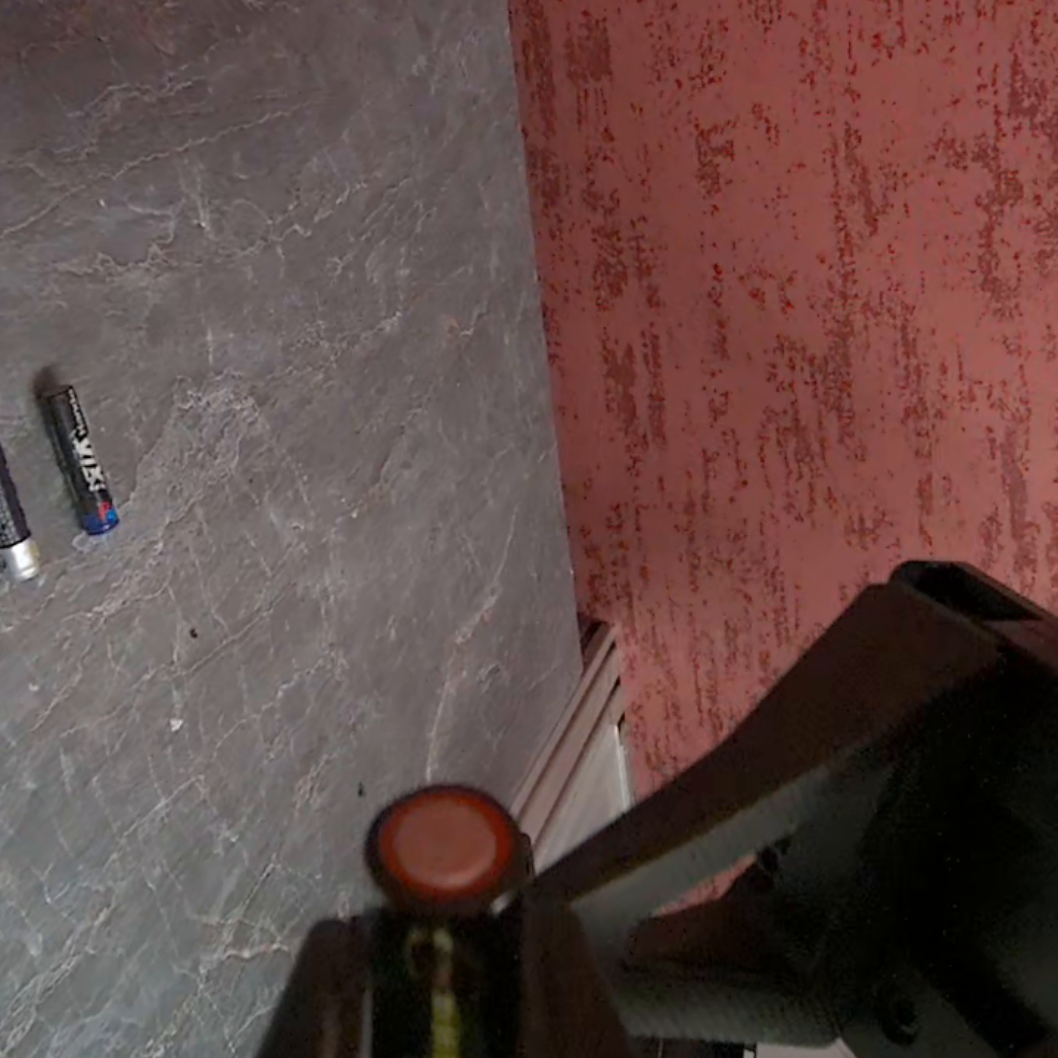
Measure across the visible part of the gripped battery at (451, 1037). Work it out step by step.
Actual size ≈ 1.1 cm
Edge pixels: (372, 1037), (515, 1037)
Apparent size = 515 − 372 = 143 px
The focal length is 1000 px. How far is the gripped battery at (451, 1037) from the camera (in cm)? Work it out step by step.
Distance from the camera = focal length × actual size ÷ apparent size = 1000 × 1.1 ÷ 143 = 7.7 cm
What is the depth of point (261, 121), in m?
0.385
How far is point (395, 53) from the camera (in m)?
0.481
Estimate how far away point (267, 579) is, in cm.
37.8
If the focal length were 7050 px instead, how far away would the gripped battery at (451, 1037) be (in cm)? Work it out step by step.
Distance from the camera = focal length × actual size ÷ apparent size = 7050 × 1.1 ÷ 143 = 54.2 cm
